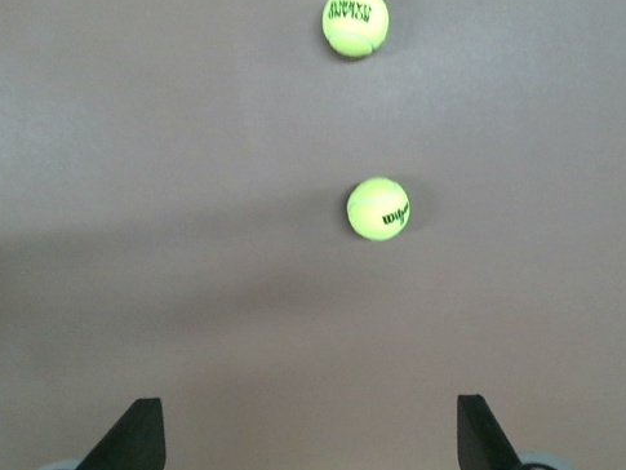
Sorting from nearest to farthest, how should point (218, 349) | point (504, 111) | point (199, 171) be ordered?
point (504, 111)
point (199, 171)
point (218, 349)

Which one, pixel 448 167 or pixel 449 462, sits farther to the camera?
pixel 449 462

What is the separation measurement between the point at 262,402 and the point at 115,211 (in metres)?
0.30

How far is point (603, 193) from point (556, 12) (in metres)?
0.21

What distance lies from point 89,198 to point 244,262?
197 millimetres

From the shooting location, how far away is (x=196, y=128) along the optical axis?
576mm

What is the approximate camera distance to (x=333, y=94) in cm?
55.5

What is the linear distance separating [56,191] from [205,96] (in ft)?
0.70

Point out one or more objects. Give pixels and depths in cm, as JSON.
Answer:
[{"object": "table", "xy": [307, 422], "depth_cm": 65.1}]

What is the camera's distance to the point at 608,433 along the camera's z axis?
0.62 meters

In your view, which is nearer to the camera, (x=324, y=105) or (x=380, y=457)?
(x=324, y=105)

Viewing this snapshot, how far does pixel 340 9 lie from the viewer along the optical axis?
480 mm

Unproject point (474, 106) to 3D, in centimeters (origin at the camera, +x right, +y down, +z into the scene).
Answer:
(18.1, -14.4, 54.5)

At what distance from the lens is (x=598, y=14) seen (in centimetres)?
51.1

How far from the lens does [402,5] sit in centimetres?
52.7

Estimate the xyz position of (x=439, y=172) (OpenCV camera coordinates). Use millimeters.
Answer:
(145, -72, 565)

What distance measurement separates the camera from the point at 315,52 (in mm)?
546

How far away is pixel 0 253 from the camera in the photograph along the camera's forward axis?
62.8 cm
